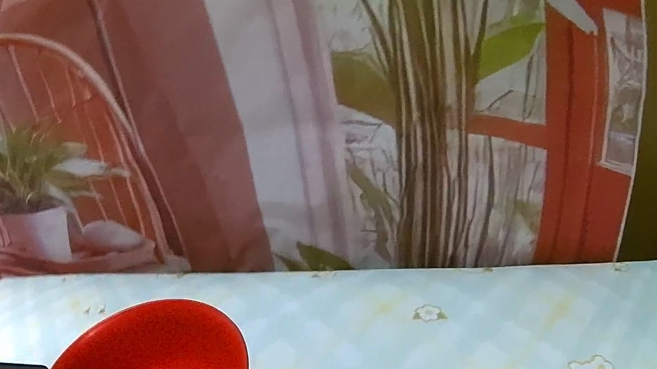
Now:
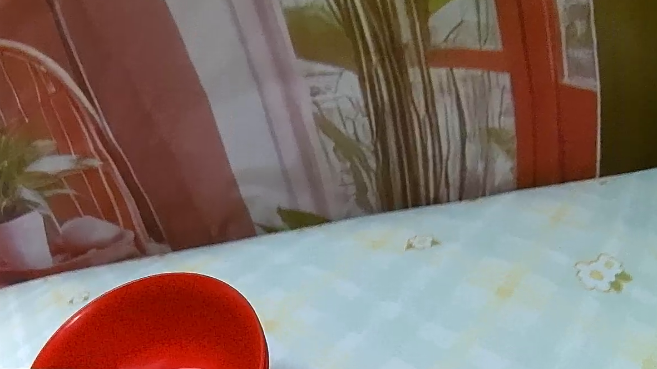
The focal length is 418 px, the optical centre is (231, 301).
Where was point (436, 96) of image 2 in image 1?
[470, 161]
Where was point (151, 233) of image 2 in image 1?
[172, 246]
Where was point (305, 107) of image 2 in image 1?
[339, 153]
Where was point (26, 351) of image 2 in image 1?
[40, 356]
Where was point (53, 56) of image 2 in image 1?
[92, 63]
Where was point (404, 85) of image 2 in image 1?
[440, 146]
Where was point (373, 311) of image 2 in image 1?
out of view
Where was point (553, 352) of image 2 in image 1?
out of view
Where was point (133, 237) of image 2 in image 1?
[153, 247]
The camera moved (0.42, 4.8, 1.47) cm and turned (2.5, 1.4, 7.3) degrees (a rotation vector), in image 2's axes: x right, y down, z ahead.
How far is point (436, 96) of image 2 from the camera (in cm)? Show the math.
Same point in image 1: (470, 161)
Lens distortion: too large to triangulate
Depth by eye: about 30.7 cm
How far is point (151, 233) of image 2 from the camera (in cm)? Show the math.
Same point in image 1: (172, 246)
Lens distortion: small
Corrected for the turn = (172, 246) rotated by (-2.5, -1.4, -7.3) degrees = (156, 273)
Shift in y = 273 - 233 = 40 px
Pixels from centre = 273 - 301 = -28 px
Depth = (focal length * move down - pixels from centre * move ahead) / shift = (418 * 4.8 - (-28) * 1.47) / 40 = (2006.4 - (-41.16)) / 40 = 2047.56 / 40 = 51.2 cm
